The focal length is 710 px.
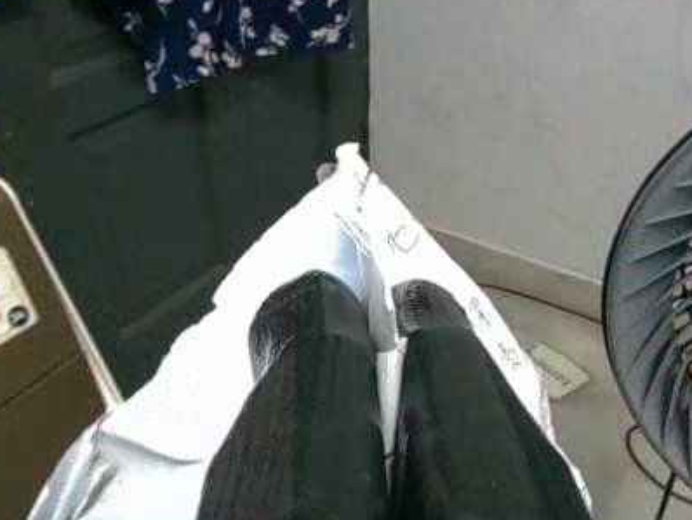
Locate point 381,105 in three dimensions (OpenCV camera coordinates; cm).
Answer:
(6.6, -29.4, 136.4)

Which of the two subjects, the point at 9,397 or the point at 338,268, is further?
the point at 9,397

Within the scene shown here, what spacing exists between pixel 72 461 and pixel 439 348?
53mm

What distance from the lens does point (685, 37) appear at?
3.344 feet

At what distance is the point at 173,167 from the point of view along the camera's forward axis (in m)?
1.048

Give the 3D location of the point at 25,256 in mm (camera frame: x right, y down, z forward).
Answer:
(-179, -2, 387)

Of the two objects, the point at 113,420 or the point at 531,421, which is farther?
the point at 113,420

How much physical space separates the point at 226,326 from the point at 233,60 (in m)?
0.948

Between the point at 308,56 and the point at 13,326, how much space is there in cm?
92.5

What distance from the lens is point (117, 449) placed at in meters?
0.097

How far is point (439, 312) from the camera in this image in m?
0.095

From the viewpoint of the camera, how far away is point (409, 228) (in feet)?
0.379

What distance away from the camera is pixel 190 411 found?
0.343 feet

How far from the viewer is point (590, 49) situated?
1.102m

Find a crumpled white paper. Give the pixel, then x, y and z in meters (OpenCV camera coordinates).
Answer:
(209, 388), at (-0.021, 0.019, 0.106)

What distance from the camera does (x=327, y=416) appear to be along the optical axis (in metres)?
0.065

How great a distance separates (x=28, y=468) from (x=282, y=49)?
0.814 m

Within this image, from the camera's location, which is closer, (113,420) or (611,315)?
(113,420)
